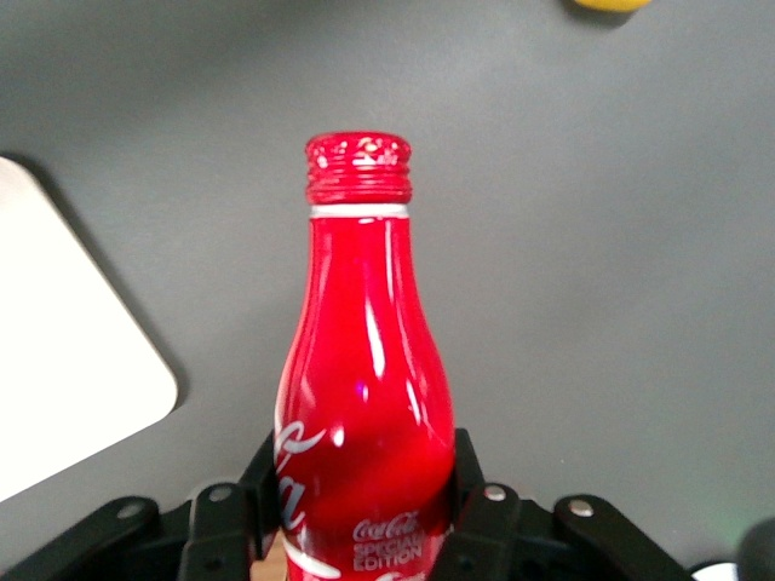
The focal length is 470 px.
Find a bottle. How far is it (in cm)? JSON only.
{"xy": [365, 424], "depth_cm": 12.1}
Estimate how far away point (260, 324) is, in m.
0.434
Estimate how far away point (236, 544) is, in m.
0.081
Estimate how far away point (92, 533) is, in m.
0.093
